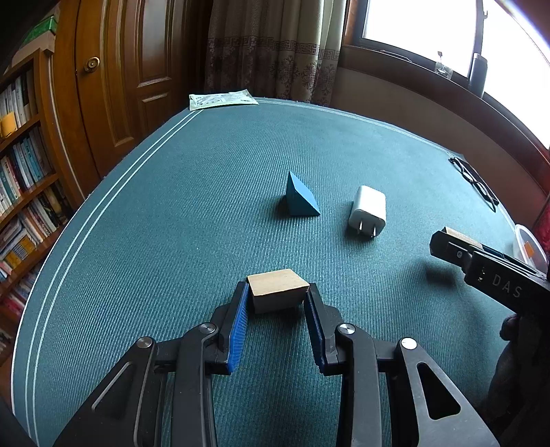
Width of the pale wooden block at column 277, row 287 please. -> 3.3 centimetres
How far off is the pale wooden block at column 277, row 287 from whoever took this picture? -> 11.6 centimetres
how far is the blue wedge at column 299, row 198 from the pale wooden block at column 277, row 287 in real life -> 7.8 centimetres
